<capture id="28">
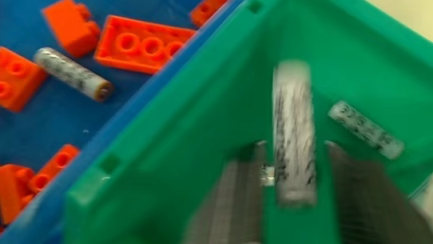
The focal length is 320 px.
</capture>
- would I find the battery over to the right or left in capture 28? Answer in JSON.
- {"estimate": "left"}
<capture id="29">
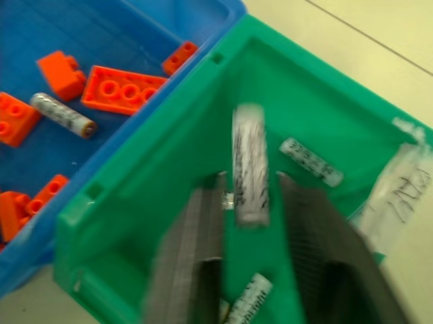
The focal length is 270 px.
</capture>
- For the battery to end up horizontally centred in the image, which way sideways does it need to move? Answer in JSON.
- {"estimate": "right"}
